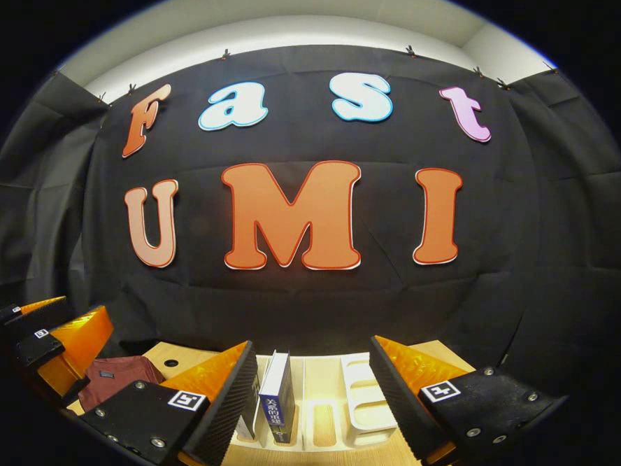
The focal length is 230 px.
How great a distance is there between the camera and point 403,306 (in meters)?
0.598

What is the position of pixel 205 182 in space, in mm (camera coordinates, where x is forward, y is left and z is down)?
(551, 279, -158)

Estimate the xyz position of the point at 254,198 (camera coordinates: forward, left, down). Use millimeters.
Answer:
(543, 138, -98)

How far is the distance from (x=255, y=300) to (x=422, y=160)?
2.109 feet

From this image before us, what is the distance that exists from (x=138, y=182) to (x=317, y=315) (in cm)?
74.5

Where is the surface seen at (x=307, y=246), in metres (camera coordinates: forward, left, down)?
(0.550, 0.007, 0.037)

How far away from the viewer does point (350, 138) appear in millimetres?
558

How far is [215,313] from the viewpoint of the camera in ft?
1.995

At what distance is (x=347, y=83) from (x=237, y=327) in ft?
3.095

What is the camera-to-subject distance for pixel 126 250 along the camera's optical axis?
23.37 inches

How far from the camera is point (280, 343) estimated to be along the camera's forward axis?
0.643 m

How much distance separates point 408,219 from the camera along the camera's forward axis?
54.1 cm

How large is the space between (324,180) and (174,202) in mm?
420

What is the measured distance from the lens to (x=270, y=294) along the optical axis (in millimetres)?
588

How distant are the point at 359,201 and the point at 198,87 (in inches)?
30.00

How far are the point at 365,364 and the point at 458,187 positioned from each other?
1.888 feet

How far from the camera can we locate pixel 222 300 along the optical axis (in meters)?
0.597

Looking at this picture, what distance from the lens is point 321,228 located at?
0.541m
